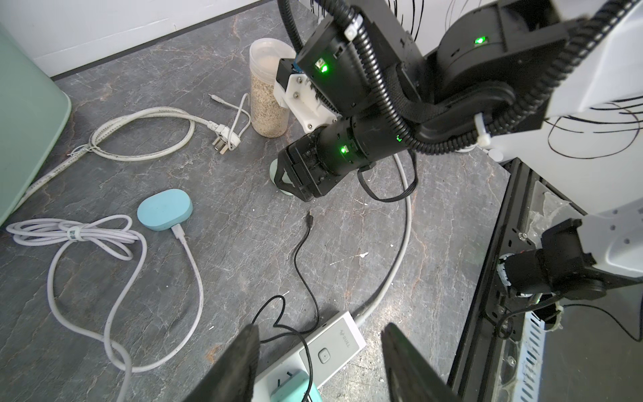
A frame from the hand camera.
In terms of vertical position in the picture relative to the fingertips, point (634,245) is further up.
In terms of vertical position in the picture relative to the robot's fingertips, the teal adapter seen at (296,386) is further down.
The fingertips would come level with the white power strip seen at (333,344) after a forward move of 4 inches.
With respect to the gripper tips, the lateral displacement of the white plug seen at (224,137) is 6 inches left.
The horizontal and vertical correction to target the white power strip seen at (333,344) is 1 inch right and 7 inches down.
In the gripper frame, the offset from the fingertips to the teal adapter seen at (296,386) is 1 inch left, 7 inches down and 3 inches forward.
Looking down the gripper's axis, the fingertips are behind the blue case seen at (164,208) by 7 inches.
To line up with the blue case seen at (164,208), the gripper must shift left.
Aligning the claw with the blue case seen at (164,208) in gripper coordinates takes 8 inches left and 2 inches down.
